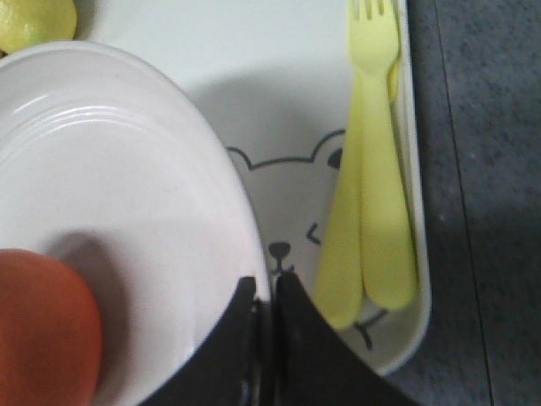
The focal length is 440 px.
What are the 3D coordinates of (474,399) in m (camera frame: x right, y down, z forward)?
(0.079, 0.076, 0.174)

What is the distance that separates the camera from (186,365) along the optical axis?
7.5 cm

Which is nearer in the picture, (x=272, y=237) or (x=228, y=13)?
(x=272, y=237)

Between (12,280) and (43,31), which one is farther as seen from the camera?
(43,31)

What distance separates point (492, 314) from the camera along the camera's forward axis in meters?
0.178

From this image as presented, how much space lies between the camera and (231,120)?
250 mm

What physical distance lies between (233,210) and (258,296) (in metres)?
0.038

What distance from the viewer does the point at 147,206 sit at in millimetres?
152

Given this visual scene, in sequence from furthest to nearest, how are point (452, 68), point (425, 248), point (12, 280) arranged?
1. point (452, 68)
2. point (425, 248)
3. point (12, 280)

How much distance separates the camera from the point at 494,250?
18.3cm

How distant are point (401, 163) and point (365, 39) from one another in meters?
0.068

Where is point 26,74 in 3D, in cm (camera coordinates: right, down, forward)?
(-8.8, -4.7, 15.7)

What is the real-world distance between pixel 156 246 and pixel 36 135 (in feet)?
0.237

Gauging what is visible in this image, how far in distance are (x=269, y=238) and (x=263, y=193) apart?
2.5 cm

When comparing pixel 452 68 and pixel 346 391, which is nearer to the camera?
pixel 346 391

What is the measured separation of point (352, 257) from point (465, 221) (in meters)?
0.050

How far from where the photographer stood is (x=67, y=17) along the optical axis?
30.5 centimetres

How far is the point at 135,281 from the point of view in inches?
5.91

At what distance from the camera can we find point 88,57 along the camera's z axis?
0.475 feet

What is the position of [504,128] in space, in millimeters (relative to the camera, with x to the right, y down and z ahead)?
(102, -33, 192)

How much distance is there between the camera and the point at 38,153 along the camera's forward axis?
0.172 m

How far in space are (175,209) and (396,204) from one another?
0.097 metres

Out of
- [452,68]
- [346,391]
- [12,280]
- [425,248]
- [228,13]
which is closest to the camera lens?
[346,391]
